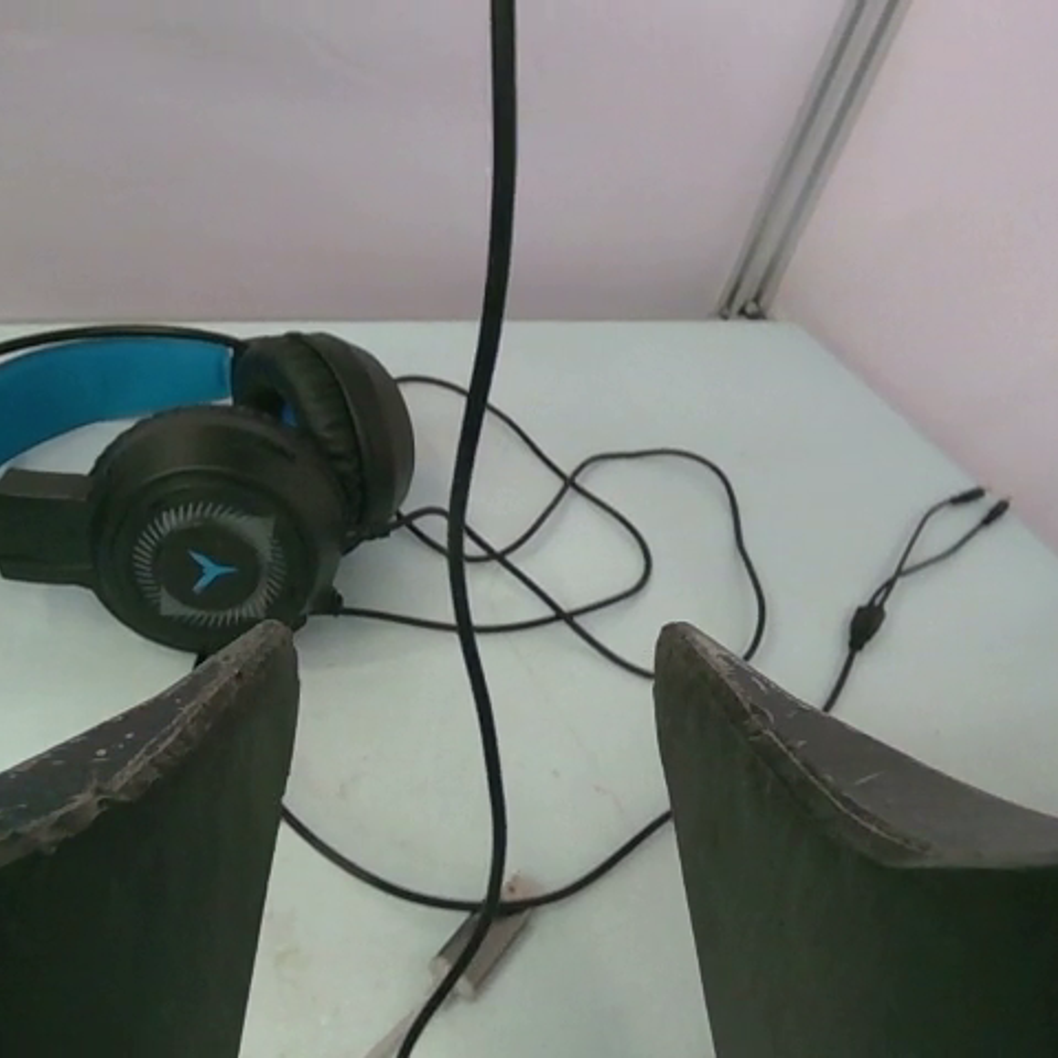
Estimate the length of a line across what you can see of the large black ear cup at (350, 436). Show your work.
Physical span ~ 8.9 cm
Opposite edges: (274, 338), (400, 502)
Span in pixels = sqrt((400 - 274)**2 + (502 - 338)**2) = 207 px
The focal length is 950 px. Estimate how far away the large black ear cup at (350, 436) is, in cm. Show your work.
Distance from the camera = focal length * physical span / span in pixels = 950 * 8.9 / 207 = 40.8 cm
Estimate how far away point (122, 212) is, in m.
0.601
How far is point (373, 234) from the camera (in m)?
0.675
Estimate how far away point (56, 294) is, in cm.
61.9
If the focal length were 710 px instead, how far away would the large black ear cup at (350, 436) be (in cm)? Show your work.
Distance from the camera = focal length * physical span / span in pixels = 710 * 8.9 / 207 = 30.5 cm
